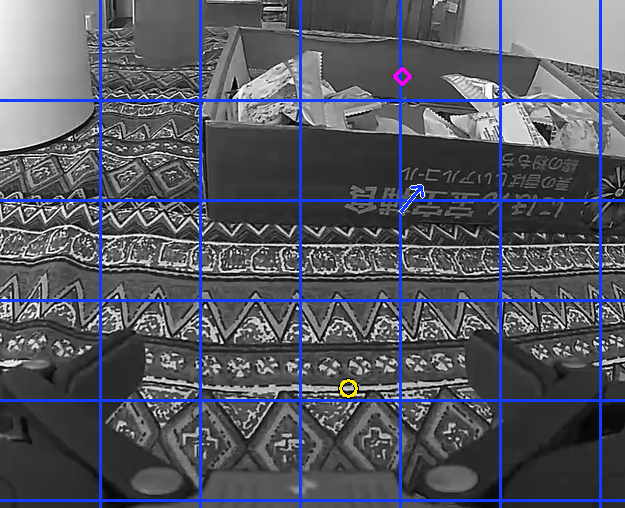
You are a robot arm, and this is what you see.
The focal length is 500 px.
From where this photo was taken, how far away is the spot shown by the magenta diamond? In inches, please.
Around 18.7 inches.
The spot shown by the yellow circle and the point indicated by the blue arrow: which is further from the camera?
The point indicated by the blue arrow lies farther out.
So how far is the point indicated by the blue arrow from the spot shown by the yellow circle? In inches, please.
Best guess: 5.3 inches.
